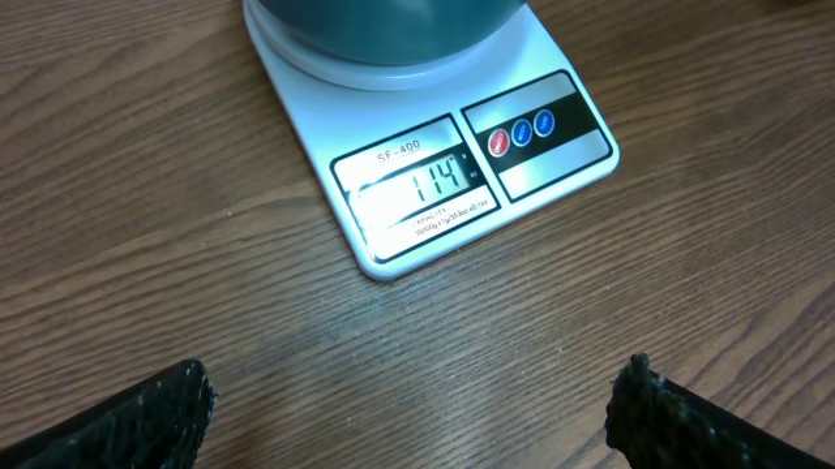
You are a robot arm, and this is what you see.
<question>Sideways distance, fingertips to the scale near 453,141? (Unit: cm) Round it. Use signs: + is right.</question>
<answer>2</answer>
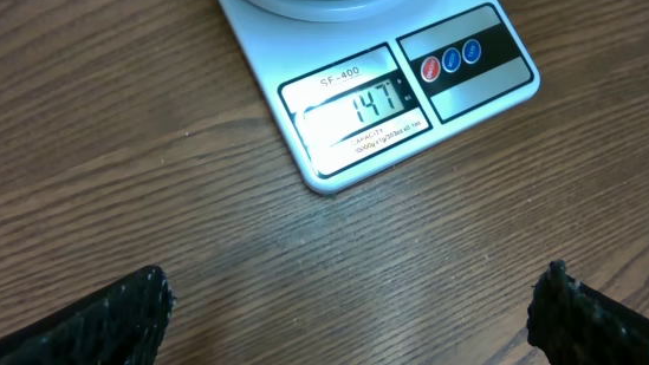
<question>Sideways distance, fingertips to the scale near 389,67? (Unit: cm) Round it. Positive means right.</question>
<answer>2</answer>
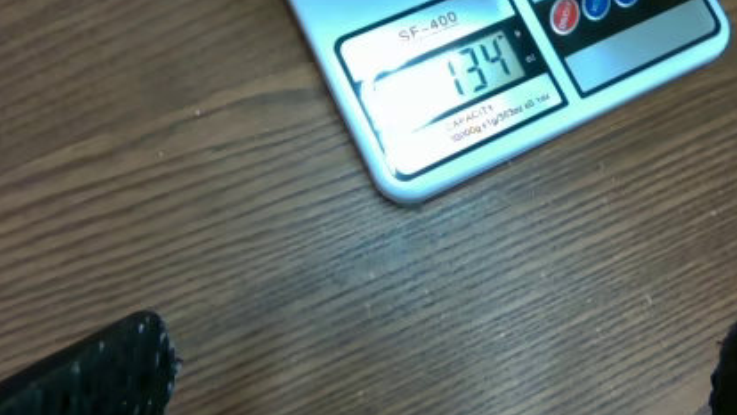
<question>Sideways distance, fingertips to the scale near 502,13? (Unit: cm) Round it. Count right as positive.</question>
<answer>2</answer>
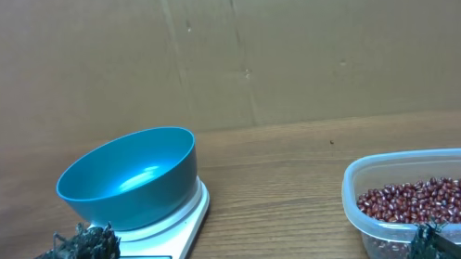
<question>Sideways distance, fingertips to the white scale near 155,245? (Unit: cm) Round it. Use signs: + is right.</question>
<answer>-13</answer>
